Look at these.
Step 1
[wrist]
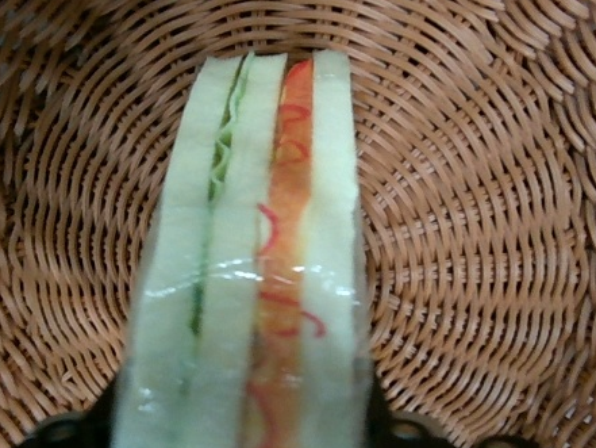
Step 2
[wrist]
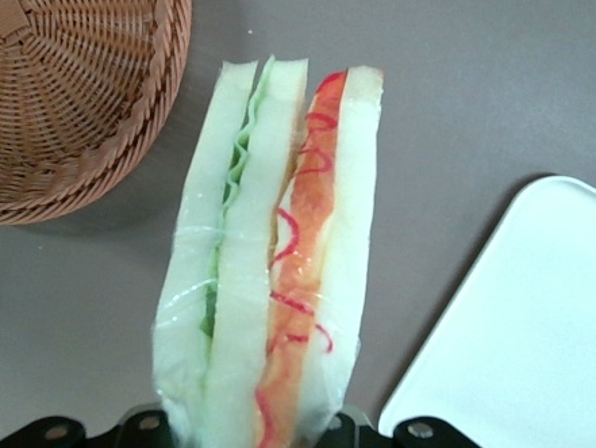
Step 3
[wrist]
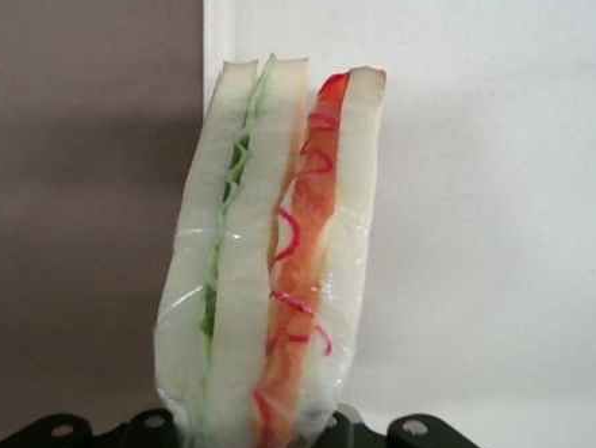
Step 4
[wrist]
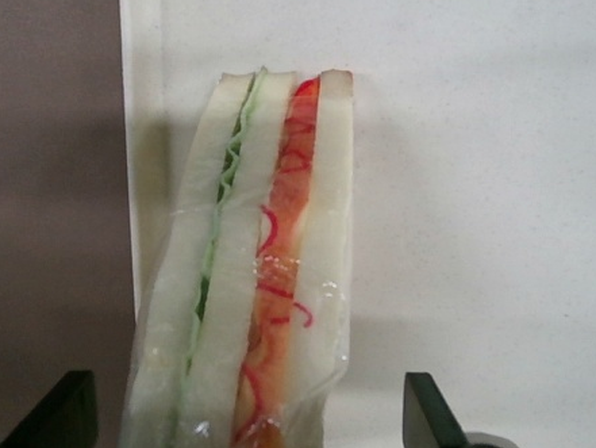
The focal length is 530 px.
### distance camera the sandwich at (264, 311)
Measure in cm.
12.5

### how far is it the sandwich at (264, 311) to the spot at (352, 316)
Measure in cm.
8.8

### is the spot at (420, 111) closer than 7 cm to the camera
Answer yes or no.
no

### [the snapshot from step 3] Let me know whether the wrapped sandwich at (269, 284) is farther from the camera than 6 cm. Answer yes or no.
yes

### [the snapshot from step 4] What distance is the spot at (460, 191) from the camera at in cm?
18.9

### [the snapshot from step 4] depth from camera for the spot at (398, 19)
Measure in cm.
17.5

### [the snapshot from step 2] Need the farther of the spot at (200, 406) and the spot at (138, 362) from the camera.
spot at (138, 362)

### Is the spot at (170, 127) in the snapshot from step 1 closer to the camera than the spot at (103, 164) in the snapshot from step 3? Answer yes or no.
yes

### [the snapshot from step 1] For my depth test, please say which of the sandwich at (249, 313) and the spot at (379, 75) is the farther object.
spot at (379, 75)

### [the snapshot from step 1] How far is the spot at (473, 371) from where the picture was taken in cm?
20.0

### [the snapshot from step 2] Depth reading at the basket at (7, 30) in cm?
37.7

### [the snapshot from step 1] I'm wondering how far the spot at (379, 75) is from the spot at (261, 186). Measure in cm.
7.0

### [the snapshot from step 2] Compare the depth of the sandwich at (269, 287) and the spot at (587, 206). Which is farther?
spot at (587, 206)

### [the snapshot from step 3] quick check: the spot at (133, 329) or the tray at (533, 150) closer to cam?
tray at (533, 150)

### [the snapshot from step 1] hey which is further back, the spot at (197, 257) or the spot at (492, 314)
spot at (492, 314)

